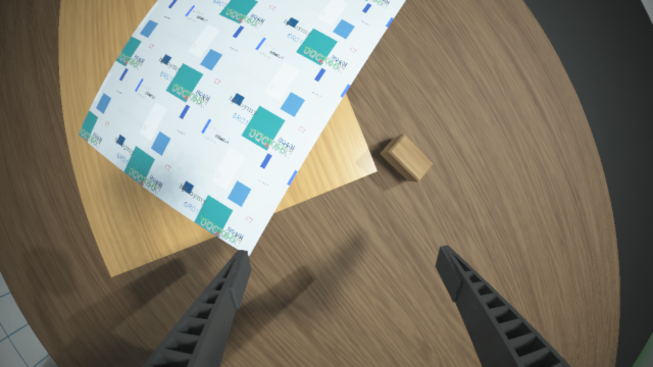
Distance, the block at <406, 158> to the surface at <86, 163>? Reply in plain English.
The distance is about 288 millimeters.
Distance, the surface at <176, 33> to the surface at <273, 36>? Reply in plain English.
The distance is about 92 millimeters.
Distance, the surface at <383, 267> to the surface at <76, 154>? Reply in plain English.
The distance is about 311 millimeters.
Distance, the surface at <565, 215> to the surface at <336, 331>? Reply in plain English.
The distance is about 300 millimeters.
Which has the larger depth value, the surface at <565, 215> or the surface at <273, 36>? Reply in plain English.
Probably the surface at <565, 215>.
For this image, determine the depth of the surface at <176, 33>. Reply in plain English.
Depth: 198 millimeters.
